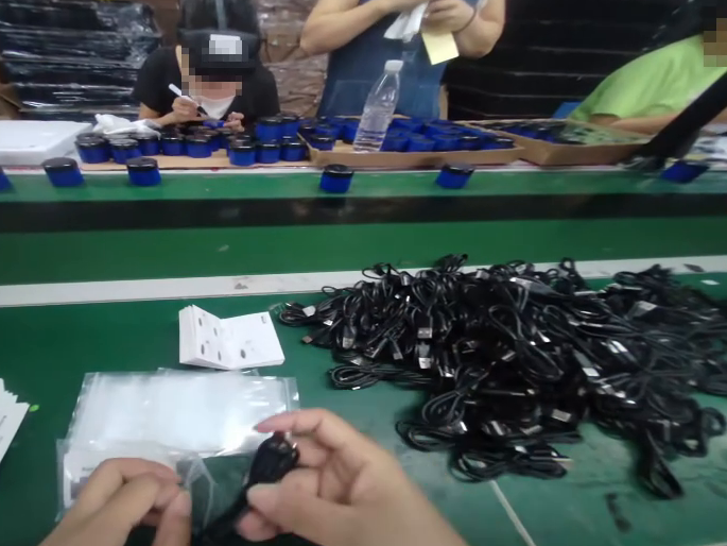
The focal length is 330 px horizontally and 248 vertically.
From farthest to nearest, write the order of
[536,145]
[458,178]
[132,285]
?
[536,145], [458,178], [132,285]

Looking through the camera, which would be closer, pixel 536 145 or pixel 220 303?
pixel 220 303

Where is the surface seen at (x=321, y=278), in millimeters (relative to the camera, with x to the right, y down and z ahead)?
(-54, 10, 429)

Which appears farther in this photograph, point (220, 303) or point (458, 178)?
point (458, 178)

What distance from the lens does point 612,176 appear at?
1058 mm

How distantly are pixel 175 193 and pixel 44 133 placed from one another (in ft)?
1.277

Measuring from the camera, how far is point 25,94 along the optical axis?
1622mm

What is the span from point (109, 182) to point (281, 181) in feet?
1.166

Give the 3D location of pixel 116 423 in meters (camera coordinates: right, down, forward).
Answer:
(-0.182, 0.153, 0.209)

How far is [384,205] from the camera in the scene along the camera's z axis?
1.129 metres

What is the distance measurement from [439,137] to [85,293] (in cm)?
87.3

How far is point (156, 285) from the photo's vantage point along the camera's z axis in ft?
1.115

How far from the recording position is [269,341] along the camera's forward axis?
1.050 ft

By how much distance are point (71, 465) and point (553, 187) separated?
3.665ft

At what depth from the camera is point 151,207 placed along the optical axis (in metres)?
0.782

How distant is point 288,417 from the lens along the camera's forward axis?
193 millimetres

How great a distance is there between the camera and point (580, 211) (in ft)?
4.352

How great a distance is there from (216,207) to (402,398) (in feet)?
2.876

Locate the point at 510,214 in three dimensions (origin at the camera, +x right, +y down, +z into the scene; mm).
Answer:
(454, -256, 1301)

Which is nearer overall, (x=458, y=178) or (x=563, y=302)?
(x=563, y=302)

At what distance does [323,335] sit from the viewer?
33.5 cm

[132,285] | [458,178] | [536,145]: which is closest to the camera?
[132,285]

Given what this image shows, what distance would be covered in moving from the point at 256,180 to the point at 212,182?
90 millimetres
